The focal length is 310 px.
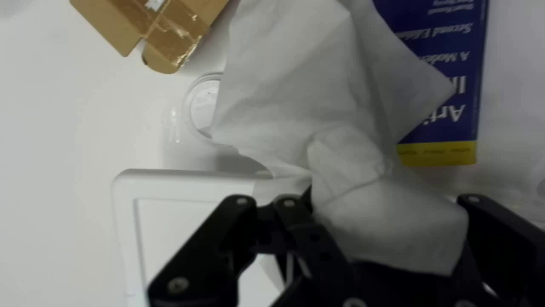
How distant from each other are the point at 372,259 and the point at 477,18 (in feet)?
0.878

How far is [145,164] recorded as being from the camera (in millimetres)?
409

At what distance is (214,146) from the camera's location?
0.383 metres

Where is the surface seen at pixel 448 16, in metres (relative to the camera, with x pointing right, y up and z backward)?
(0.150, 0.120, -0.270)

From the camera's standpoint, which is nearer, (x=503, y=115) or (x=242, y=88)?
(x=242, y=88)

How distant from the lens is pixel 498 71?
11.53 inches

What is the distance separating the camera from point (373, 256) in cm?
9.8

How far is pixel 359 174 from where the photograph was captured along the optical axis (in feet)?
0.415

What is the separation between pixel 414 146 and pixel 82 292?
0.533 m

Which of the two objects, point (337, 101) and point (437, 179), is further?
point (437, 179)

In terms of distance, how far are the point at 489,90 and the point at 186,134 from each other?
33.0 cm

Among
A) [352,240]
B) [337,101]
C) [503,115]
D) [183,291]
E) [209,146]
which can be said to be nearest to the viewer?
[183,291]

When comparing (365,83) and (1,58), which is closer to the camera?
(365,83)

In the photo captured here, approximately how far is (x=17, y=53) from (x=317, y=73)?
1.429 feet

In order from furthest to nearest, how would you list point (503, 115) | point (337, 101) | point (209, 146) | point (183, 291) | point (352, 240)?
point (209, 146)
point (503, 115)
point (337, 101)
point (352, 240)
point (183, 291)

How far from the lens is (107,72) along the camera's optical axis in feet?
1.253

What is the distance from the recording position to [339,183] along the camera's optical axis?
5.04 inches

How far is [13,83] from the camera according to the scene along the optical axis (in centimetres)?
40.7

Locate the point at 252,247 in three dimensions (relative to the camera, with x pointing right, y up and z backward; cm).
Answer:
(-0.9, -3.6, -12.2)

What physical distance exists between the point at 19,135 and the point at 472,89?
0.550m

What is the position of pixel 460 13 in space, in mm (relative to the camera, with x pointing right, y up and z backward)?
(159, 121, -268)

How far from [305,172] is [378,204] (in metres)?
0.044

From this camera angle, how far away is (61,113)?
16.09 inches
